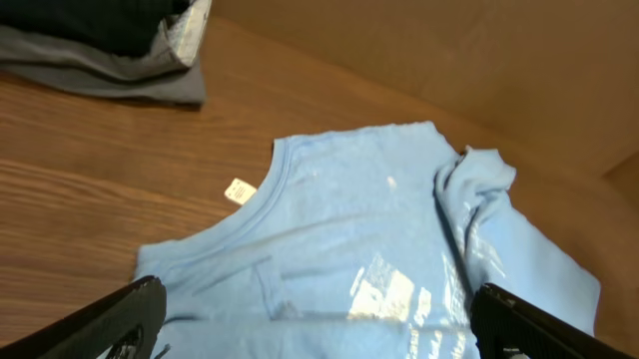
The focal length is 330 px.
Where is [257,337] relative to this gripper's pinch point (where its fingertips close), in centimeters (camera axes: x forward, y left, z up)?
(13.4, 4.4, -7.8)

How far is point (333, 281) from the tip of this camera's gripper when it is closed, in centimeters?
20.1

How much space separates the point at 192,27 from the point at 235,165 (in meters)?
0.187

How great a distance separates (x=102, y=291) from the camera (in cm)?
20.6

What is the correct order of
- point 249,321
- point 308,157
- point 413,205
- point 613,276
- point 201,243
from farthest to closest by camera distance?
point 613,276 → point 413,205 → point 308,157 → point 201,243 → point 249,321

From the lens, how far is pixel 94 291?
0.204 metres

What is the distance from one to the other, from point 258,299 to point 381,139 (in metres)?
0.315

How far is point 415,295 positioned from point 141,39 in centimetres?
34.3

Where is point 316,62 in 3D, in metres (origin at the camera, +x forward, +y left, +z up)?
(0.559, 0.008, 0.204)

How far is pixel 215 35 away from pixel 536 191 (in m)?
0.632

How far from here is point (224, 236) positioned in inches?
10.56

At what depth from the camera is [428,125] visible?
0.585 m

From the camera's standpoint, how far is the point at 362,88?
574mm

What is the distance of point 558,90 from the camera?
2.222 ft

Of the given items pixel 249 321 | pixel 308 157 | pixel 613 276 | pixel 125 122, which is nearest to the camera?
pixel 249 321

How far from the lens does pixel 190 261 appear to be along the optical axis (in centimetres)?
24.3

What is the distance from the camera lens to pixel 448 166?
51.2 centimetres

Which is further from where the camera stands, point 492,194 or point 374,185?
point 492,194

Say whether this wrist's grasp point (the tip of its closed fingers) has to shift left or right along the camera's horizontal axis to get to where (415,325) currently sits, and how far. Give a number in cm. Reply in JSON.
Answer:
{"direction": "right", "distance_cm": 8.8}

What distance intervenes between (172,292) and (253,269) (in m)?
0.062

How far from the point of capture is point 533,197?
0.593 m

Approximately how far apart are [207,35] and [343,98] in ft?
0.726

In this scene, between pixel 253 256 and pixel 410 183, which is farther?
pixel 410 183

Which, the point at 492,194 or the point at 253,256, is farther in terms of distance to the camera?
the point at 492,194

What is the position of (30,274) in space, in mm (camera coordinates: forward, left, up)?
(195, 176, -58)

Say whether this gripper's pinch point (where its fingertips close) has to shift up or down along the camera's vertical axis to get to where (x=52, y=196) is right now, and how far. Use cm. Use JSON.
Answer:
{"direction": "up", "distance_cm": 2.2}

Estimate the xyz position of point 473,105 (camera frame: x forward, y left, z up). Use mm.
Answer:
(690, -327, 161)
